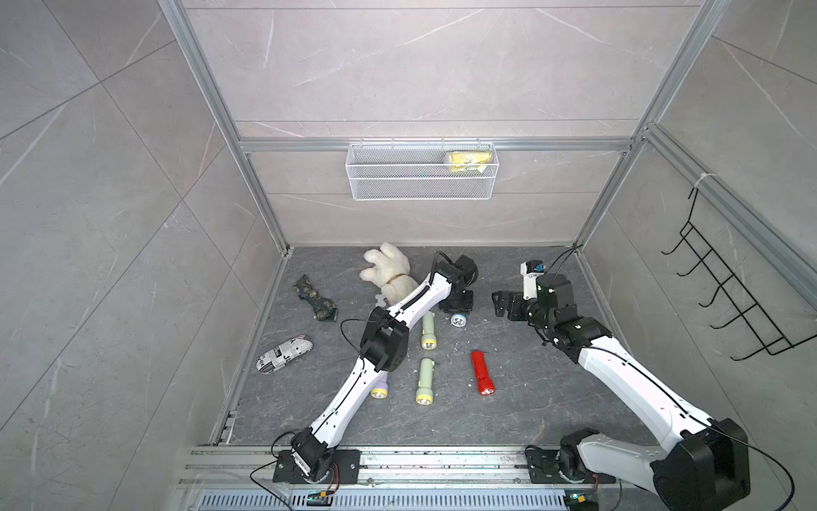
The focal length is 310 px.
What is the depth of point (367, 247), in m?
1.239
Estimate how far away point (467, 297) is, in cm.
94.6
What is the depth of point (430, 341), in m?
0.939
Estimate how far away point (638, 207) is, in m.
0.960
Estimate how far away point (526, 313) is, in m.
0.708
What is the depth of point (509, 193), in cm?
108.1
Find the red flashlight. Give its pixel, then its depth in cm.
(486, 384), 85.0 cm
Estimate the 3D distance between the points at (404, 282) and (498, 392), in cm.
42.1
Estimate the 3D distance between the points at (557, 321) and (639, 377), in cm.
15.9
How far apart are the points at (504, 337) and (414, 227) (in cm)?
52.5
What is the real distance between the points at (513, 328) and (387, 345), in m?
0.501
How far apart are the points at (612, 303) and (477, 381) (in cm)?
61.1
